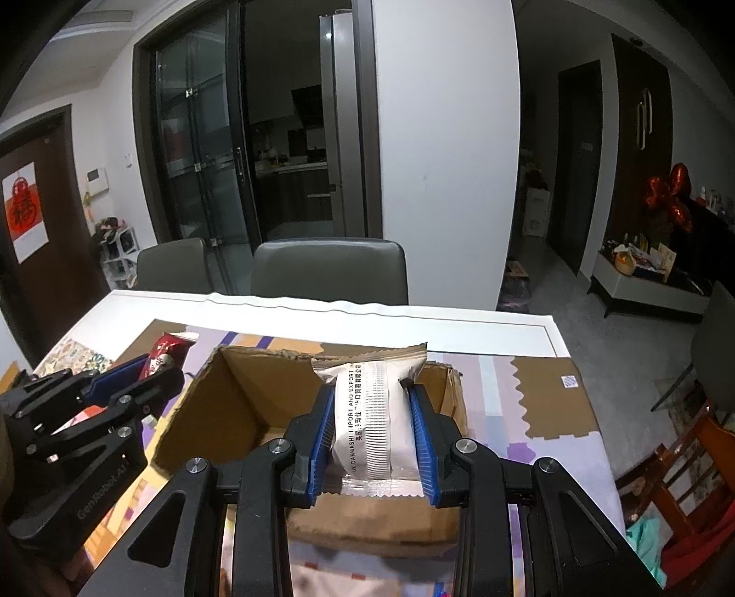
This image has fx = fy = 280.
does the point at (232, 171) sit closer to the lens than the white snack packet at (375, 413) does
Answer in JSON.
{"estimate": false}

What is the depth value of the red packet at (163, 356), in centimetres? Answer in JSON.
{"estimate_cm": 13.2}

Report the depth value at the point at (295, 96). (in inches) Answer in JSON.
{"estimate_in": 99.7}

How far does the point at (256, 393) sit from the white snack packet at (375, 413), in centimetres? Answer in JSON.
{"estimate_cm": 24.4}

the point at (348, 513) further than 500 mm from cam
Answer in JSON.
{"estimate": false}

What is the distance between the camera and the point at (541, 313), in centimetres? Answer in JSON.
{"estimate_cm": 171.2}

